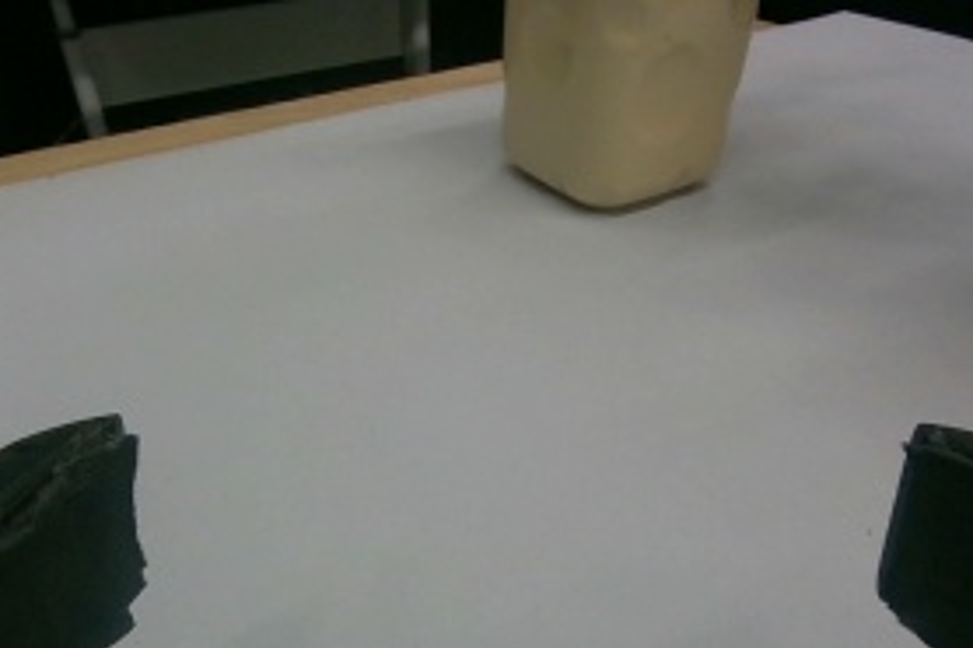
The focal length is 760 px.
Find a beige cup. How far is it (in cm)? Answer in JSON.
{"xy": [621, 64], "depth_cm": 28.8}
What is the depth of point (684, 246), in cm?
31.1
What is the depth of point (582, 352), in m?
0.257
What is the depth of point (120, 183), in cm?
36.3
